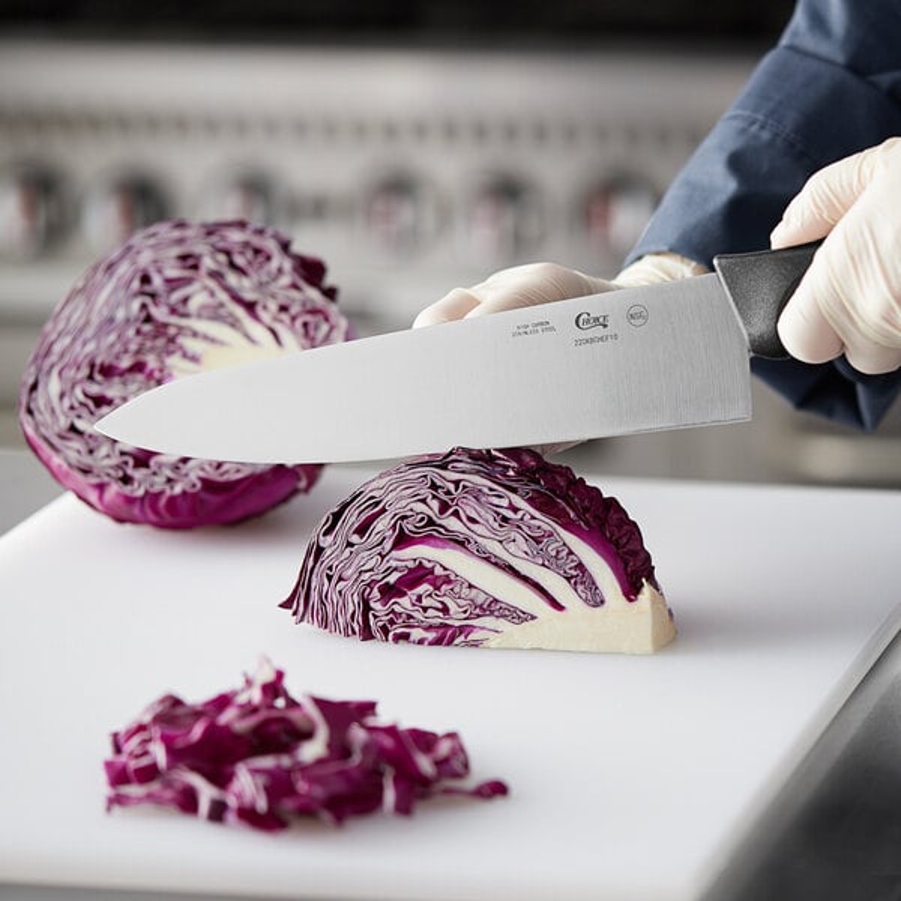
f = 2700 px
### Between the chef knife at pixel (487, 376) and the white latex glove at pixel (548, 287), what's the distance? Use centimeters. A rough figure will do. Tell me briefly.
Estimated: 8 cm.

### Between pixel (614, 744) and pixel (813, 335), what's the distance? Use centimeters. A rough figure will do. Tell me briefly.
Estimated: 21 cm.

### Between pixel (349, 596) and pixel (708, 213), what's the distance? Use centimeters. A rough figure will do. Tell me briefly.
Estimated: 31 cm.

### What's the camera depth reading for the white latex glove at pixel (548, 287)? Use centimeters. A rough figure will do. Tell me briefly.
Depth: 112 cm.

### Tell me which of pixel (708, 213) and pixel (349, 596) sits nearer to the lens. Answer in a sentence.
Pixel (349, 596) is nearer.

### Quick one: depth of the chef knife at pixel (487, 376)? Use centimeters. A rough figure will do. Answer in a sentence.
Its depth is about 105 cm.

